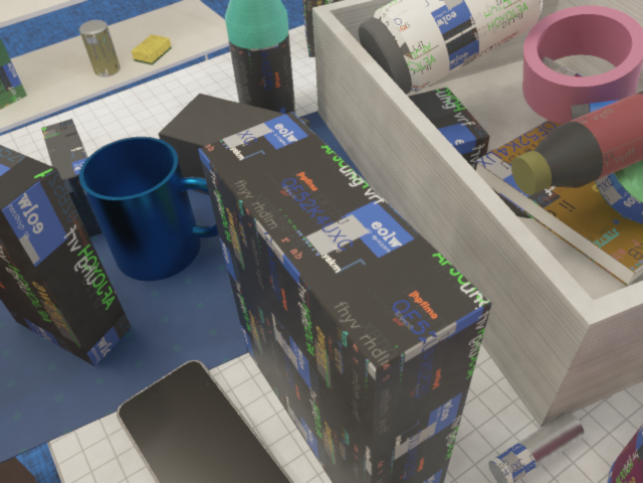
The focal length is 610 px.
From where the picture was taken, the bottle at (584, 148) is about 0.430m away.
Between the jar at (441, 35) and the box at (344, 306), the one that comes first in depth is the box.
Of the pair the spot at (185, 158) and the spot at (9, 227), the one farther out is the spot at (185, 158).
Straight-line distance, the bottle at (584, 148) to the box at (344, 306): 0.270m.
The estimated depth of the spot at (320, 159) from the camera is 0.311m.
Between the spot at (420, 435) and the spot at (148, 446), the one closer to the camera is the spot at (420, 435).
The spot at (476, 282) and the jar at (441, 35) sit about 0.215m from each other.
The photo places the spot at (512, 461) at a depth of 0.381m.
